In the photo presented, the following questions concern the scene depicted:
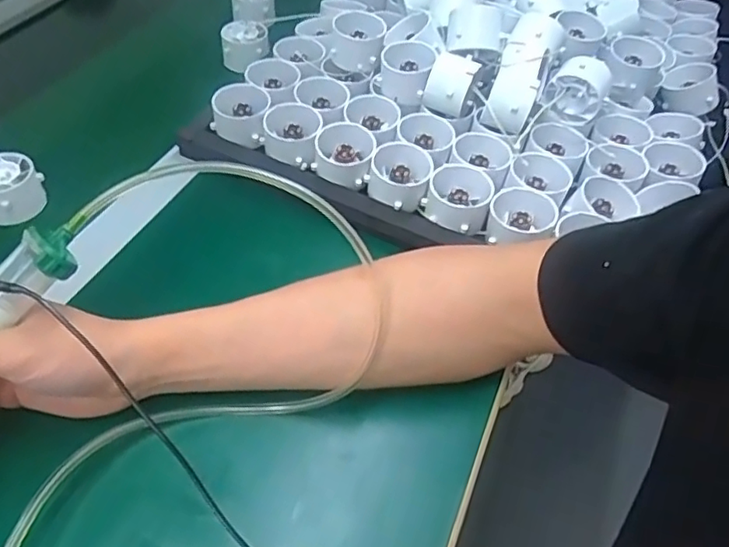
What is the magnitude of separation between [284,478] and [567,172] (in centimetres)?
32.6

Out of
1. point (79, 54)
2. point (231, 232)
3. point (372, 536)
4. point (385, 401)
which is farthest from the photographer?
point (79, 54)

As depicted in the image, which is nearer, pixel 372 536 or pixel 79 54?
pixel 372 536

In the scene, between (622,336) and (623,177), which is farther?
(623,177)

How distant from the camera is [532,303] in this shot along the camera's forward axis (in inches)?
14.46

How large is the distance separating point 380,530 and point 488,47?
381 mm

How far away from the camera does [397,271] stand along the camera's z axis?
0.373m

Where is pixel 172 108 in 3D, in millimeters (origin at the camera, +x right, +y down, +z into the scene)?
(-528, -454, 1645)

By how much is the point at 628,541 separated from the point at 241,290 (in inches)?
12.26

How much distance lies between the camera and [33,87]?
148.0cm

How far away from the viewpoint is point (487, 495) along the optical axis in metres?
0.589

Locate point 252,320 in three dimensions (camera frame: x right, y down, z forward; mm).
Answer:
(-67, 28, 367)

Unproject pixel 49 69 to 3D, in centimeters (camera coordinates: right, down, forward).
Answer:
(-78.3, -50.7, 147.1)

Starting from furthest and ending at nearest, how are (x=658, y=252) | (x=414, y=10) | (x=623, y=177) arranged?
(x=414, y=10) → (x=623, y=177) → (x=658, y=252)

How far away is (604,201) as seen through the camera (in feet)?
1.619

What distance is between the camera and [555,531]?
577mm

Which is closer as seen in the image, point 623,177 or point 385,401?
point 385,401

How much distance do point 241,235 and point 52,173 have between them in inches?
54.67

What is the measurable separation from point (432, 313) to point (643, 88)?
36.2cm

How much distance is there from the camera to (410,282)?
1.205 ft

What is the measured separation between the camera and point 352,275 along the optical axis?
15.15 inches

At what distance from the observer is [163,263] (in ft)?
1.528

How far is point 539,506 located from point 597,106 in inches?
14.26
